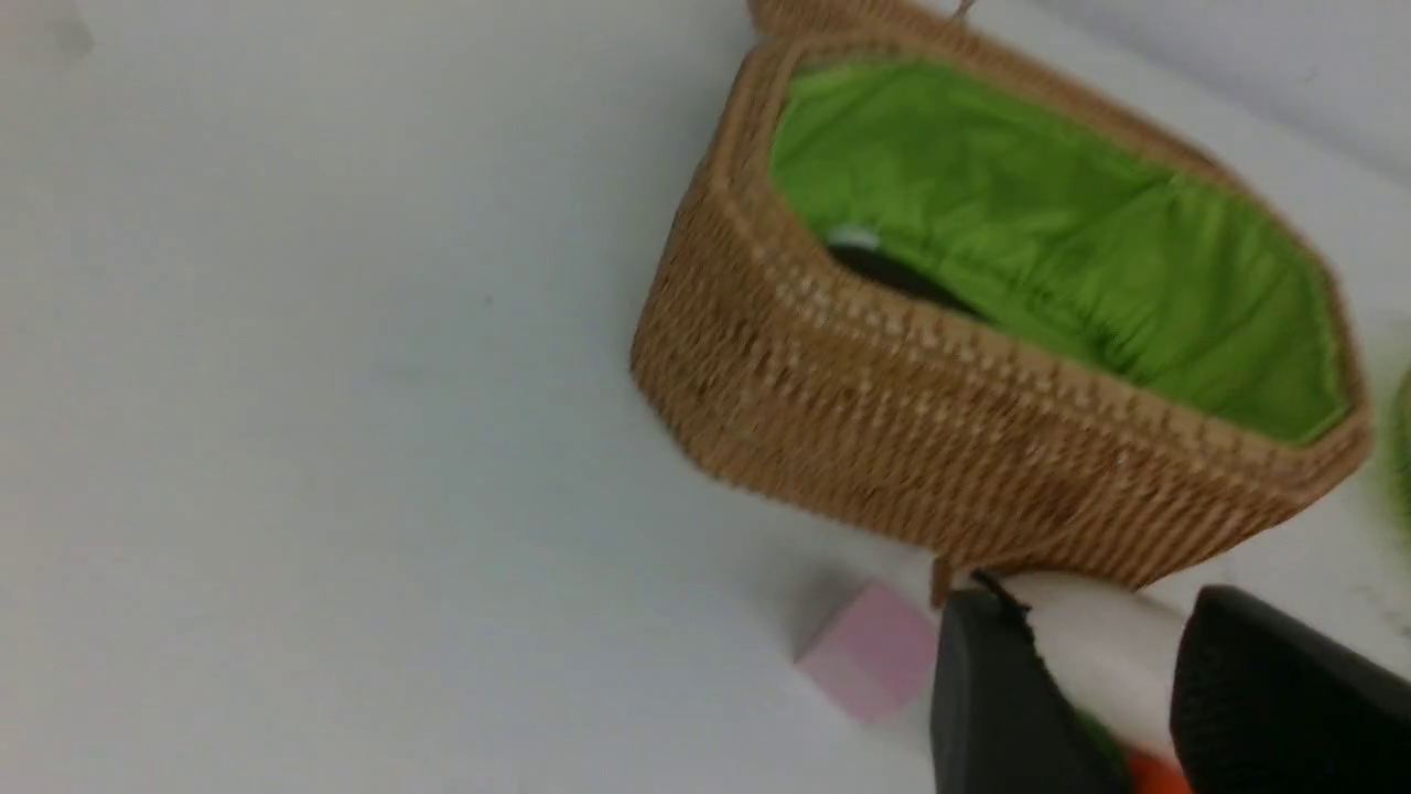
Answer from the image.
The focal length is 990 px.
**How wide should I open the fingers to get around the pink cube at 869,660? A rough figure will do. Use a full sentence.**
Side to side, the width of the pink cube at 869,660 is about 5 cm.

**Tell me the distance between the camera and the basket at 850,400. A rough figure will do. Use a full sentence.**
Measured from the camera, the basket at 850,400 is 34 cm away.

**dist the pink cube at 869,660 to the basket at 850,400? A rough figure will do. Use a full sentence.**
Measured point to point, the pink cube at 869,660 and the basket at 850,400 are 9 cm apart.

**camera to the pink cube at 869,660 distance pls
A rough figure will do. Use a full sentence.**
The photo places the pink cube at 869,660 at a depth of 35 cm.

